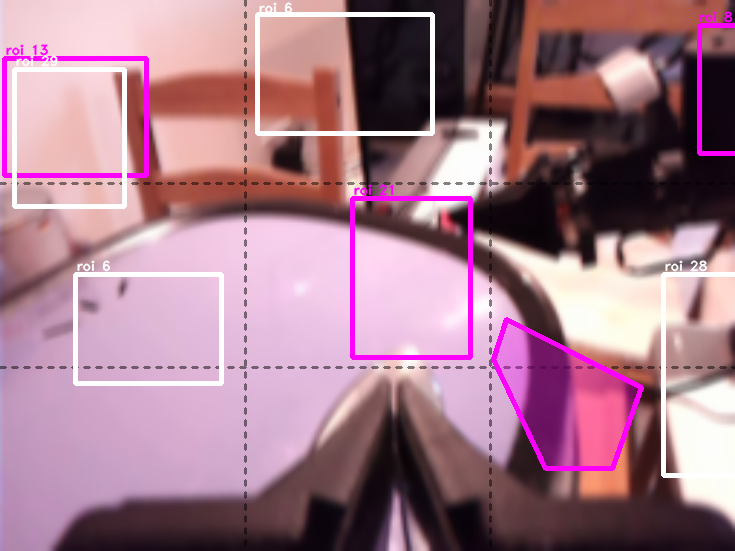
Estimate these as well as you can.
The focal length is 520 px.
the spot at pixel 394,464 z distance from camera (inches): 4.6
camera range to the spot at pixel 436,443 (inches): 3.7
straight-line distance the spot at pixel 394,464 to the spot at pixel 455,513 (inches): 2.0
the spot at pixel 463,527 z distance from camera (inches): 2.5
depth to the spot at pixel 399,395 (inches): 4.8
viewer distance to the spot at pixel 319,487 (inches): 3.2
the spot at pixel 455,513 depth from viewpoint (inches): 2.7
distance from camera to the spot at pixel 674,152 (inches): 13.6
